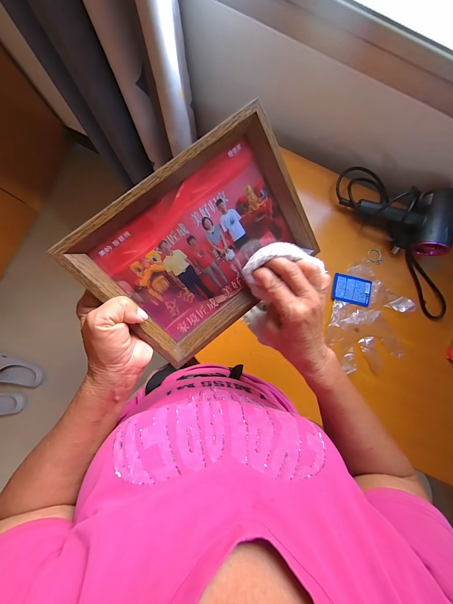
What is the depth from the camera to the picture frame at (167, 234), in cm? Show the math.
Edges: (74, 277), (273, 131)
Physical span across the line of sight ≈ 26.0 cm
Span in the image = sqrt((273 - 74)^2 + (277 - 131)^2) = 247 px
Focal length ≈ 260 px
Depth = focal length * physical span / span in the image = 260 * 26.0 / 247 = 27.4 cm
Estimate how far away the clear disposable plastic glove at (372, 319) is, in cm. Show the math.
Edges: (371, 264), (371, 370)
Physical span across the line of sight ≈ 24.0 cm
Span in the image = 370 - 264 = 106 px
Depth = focal length * physical span / span in the image = 260 * 24.0 / 106 = 58.9 cm
